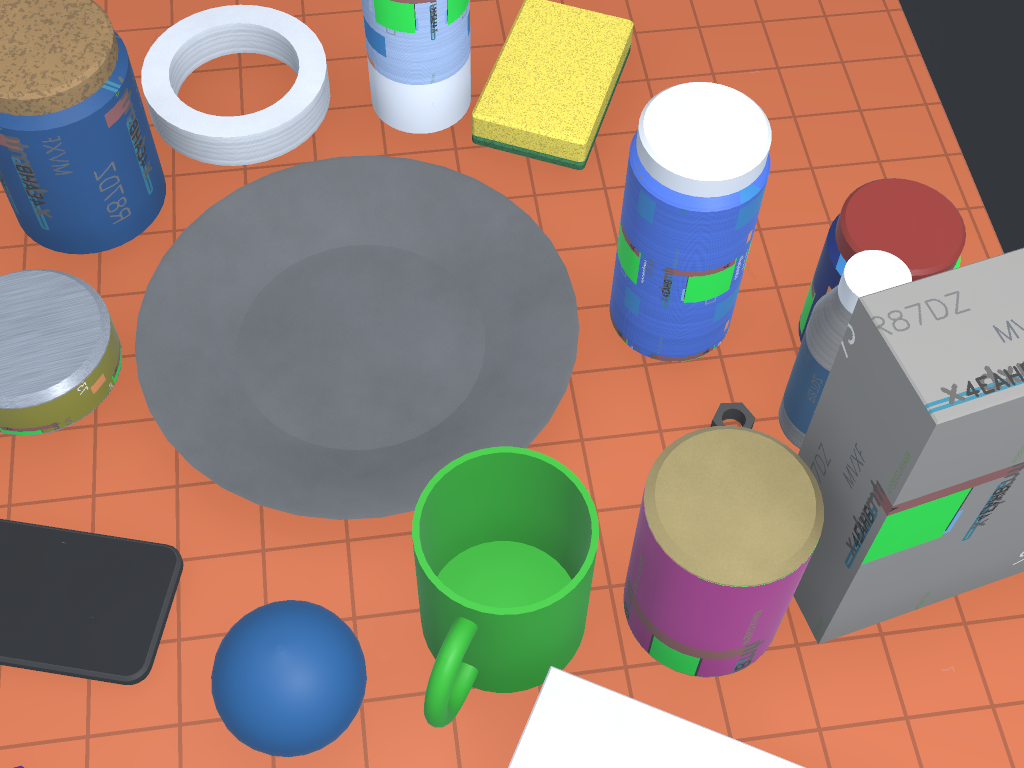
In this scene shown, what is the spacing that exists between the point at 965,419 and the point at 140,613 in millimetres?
380

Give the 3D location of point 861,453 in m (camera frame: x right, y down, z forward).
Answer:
(0.137, 0.027, 0.541)

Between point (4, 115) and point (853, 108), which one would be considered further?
point (853, 108)

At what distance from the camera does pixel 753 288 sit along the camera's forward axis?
0.76 metres

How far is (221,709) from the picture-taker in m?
0.58

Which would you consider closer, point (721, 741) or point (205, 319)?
point (721, 741)

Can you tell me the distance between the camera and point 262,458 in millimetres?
682

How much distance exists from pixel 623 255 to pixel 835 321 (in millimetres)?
114

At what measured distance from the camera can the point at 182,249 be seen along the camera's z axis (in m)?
0.74

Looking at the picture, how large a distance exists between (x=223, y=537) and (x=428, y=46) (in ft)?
0.95

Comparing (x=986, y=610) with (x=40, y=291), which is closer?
(x=986, y=610)

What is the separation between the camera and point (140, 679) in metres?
0.63

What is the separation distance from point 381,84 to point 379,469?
0.24 meters

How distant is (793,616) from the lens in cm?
65.4

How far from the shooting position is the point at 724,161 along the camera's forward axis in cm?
61.0

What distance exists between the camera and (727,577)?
547 mm

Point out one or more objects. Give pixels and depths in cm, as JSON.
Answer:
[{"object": "mug", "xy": [501, 558], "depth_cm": 66.4}, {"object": "ball", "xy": [288, 678], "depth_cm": 56.7}]

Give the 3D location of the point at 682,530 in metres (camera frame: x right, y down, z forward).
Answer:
(0.069, 0.059, 0.555)
